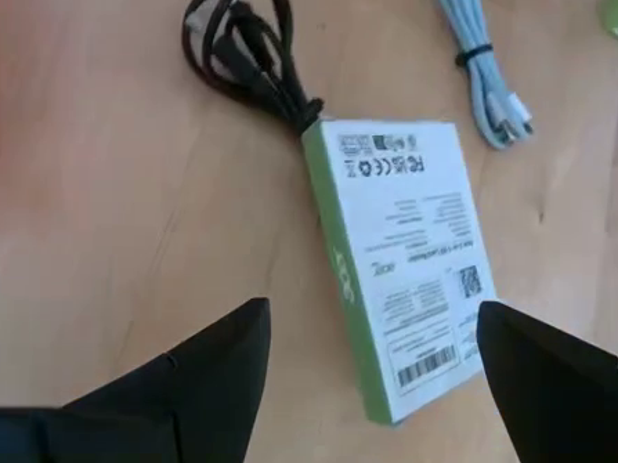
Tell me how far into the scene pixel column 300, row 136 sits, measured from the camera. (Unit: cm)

Approximately 20.2 centimetres.

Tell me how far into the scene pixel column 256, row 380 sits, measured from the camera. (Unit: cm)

Approximately 9.4 centimetres.

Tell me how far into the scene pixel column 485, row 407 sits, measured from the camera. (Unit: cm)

Approximately 22.0 centimetres.

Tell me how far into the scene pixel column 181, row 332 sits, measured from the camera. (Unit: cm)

Approximately 17.7 centimetres.

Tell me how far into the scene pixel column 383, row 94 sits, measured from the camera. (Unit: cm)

Approximately 22.6 centimetres.

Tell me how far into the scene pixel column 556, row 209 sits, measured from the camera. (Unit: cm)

Approximately 25.6 centimetres.

